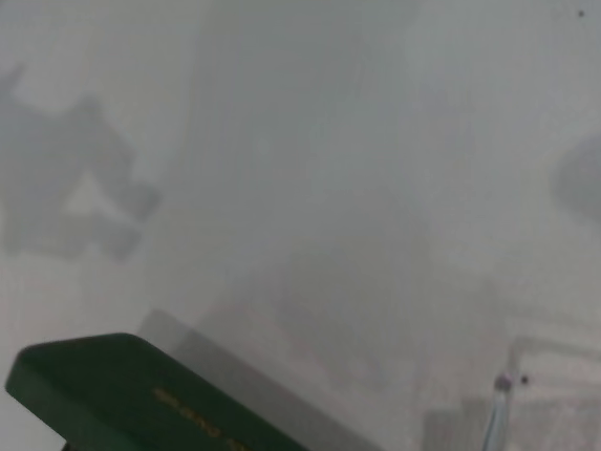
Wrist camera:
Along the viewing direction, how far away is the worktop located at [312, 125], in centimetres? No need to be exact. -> 31
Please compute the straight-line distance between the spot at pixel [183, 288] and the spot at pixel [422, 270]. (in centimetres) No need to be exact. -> 12
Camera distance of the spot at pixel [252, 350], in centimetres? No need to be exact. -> 29
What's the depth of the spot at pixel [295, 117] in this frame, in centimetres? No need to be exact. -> 31
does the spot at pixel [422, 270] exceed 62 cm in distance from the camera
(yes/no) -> no
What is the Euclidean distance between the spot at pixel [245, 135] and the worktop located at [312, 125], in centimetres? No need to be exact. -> 3
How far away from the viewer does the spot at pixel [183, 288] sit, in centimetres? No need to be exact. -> 31
